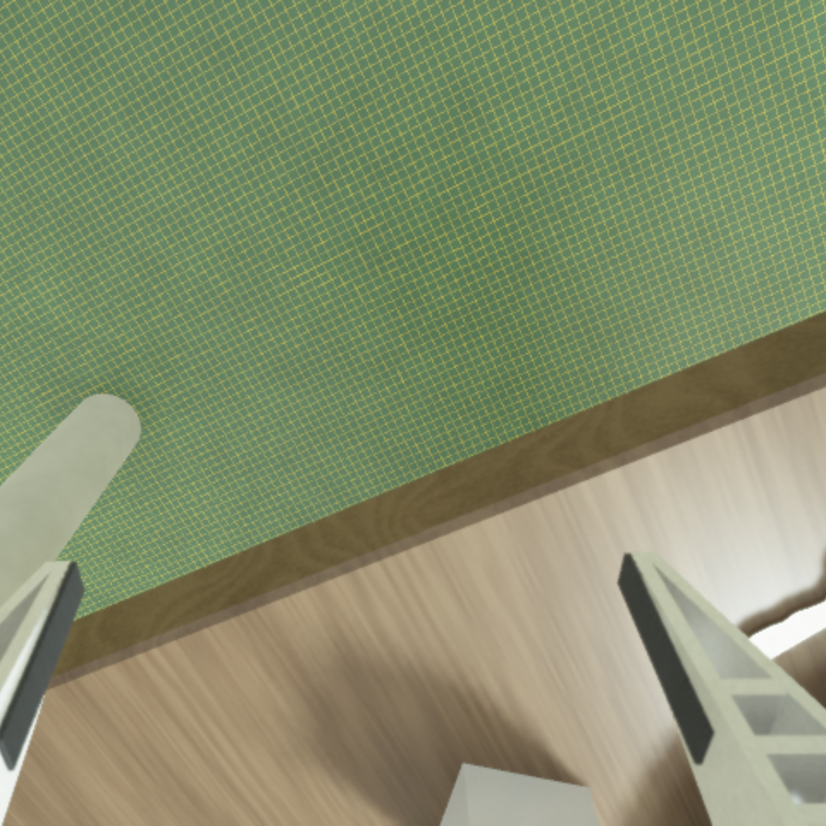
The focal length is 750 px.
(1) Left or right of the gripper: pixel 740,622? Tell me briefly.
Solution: To center on pixel 740,622, the arm must translate right.
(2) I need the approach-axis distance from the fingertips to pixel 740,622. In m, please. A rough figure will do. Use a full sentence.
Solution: Looking down the gripper's axis, the fingertips are behind pixel 740,622 by 0.04 metres.
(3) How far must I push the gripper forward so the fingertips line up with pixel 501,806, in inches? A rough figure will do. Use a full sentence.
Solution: Only counting the approach direction, pixel 501,806 is forward of the fingertip plane by 1 inch.
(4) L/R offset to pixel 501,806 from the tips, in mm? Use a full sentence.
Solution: The lateral shift required before the jaws line up with pixel 501,806 is 41 millimetres to the right.
